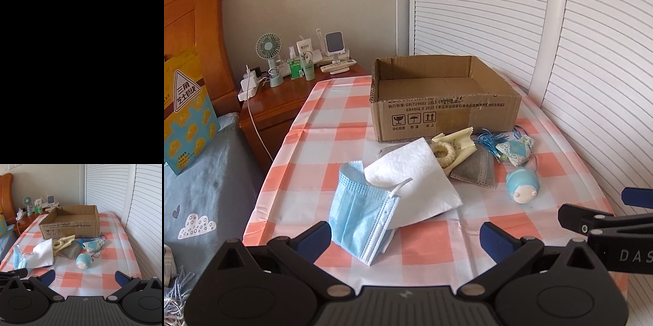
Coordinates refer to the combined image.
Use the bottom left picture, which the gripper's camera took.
Could you tell me whether the toy @ <84, 261> would fit into a gap 10 cm wide?
[A] Yes [B] No
[A]
